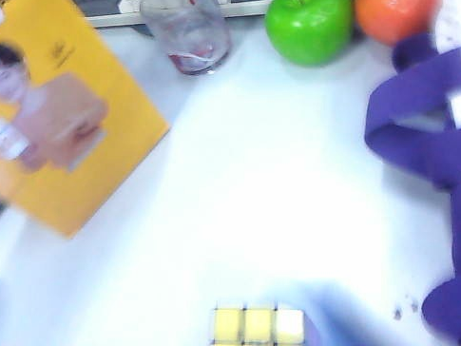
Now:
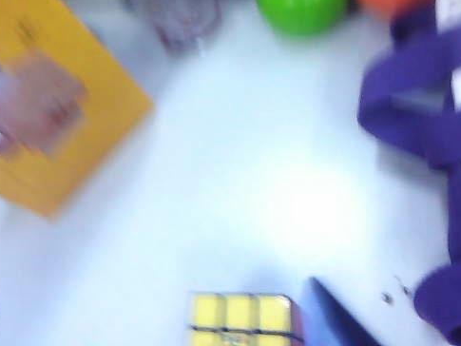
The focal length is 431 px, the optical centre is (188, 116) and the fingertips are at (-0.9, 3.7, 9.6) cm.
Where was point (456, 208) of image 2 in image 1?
[459, 224]
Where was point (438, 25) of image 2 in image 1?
[437, 52]
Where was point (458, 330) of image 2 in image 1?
out of view
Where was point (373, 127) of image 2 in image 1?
[378, 146]
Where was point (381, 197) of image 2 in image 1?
[388, 213]
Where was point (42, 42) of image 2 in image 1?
[70, 61]
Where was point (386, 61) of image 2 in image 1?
[390, 82]
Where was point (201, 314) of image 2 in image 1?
[221, 328]
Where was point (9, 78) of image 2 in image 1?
[38, 94]
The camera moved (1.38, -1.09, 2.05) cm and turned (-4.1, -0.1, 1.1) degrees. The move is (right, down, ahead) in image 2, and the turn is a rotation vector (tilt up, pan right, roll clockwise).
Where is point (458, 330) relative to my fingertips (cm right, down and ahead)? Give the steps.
Same point in image 1: out of view, so can't triangulate
Depth by eye ≈ 21.7 cm
Right of the camera = (x − centre x) × depth ÷ focal length = (458 − 188) × 21.7 ÷ 431 = 13.6 cm
Down from the camera = (y − centre y) × depth ÷ focal length = (330 − 116) × 21.7 ÷ 431 = 10.8 cm
From the fingertips = (right, down, depth) − fingertips = (13.6, 10.8, 21.7) − (-0.9, 3.7, 9.6) = (14.5, 7.1, 12.1) cm
Between the fingers? no
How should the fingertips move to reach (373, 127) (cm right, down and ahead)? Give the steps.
Same point in image 1: (378, 146)
Lens distortion: small
With the camera's turn undone = (378, 146) rotated by (4.1, 0.1, -1.1) degrees = (379, 111)
Disparity in y = 111 − 127 = -16 px
Pixels from centre = 111 − 116 = -5 px
Depth = (focal length × move down − pixels from centre × move ahead) ÷ disparity = (431 × (-1.09) − (-5) × 2.05) ÷ (-16) = (-469.79 − (-10.25)) ÷ (-16) = -459.54 ÷ (-16) = 28.7 cm
Right of the camera ≈ 12.2 cm
Down from the camera ≈ 0.8 cm
From the fingertips = (right, down, depth) − fingertips = (12.2, 0.8, 28.7) − (-0.9, 3.7, 9.6) = (13.1, -2.9, 19.1) cm
Between the fingers? no
